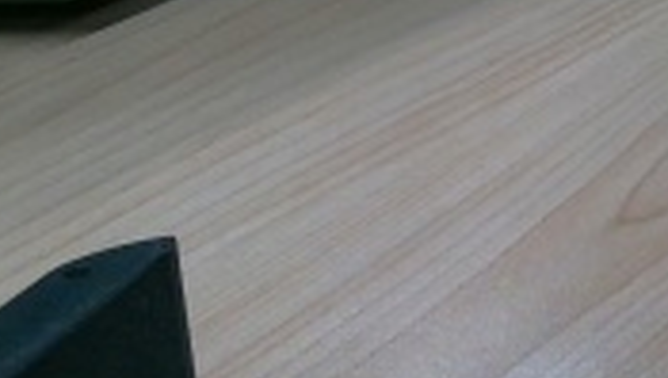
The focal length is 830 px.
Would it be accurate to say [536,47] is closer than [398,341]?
No

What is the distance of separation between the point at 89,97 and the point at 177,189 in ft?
0.154

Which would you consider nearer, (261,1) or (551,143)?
(551,143)

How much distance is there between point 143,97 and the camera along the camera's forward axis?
8.86 inches

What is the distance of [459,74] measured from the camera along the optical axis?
8.29 inches

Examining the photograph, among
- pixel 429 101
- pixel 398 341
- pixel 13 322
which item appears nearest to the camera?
pixel 13 322

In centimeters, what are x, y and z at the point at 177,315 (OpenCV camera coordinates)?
(-1.7, 1.4, 9.6)

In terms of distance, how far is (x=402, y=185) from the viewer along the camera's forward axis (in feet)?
0.609

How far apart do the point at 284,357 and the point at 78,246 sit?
0.057 m

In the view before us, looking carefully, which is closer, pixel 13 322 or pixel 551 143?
pixel 13 322

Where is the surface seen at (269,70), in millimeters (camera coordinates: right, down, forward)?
(-16, -31, 225)

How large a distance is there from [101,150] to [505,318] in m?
0.109

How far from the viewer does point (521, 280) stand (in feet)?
0.526

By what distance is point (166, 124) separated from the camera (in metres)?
0.215

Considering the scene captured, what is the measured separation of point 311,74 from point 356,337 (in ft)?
0.277

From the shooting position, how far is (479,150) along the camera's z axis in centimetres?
18.9

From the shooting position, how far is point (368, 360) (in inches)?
6.09

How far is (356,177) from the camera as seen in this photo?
7.49 inches

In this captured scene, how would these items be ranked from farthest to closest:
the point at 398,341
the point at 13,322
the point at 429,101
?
1. the point at 429,101
2. the point at 398,341
3. the point at 13,322

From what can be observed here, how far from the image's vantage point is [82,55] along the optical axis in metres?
0.243

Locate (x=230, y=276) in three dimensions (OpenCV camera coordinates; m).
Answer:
(-0.020, 0.018, 0.176)

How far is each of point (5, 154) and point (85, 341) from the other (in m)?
0.149

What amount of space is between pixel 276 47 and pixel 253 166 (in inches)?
1.83
